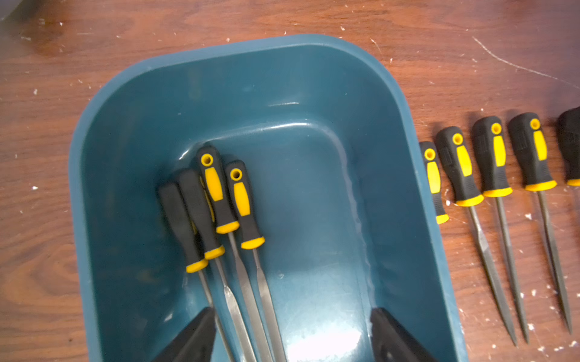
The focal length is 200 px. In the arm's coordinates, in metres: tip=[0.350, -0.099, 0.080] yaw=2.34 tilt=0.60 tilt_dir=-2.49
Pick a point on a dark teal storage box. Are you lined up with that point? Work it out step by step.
Dark teal storage box: pixel (297, 104)
Spot straight below the gripper: (283, 277)
Error right in the image ~ 0.009 m
Error up in the image ~ 0.122 m
Image right, in the arm's axes = (cos(yaw), sin(yaw)) = (cos(2.34), sin(2.34)) = (-0.696, 0.718)
Image up, in the arm's axes = (-sin(yaw), cos(yaw)) = (-0.718, -0.696)
Move = error right * image right + error up * image up = 0.009 * (-0.696, 0.718) + 0.122 * (-0.718, -0.696) = (-0.094, -0.078) m
Goal = tip + move = (0.350, -0.099) + (-0.094, -0.078) = (0.256, -0.177) m
Distance to move = sqrt((-0.094)**2 + (-0.078)**2) = 0.122 m
Lined up (within 0.02 m)? 0.122 >= 0.02, so no
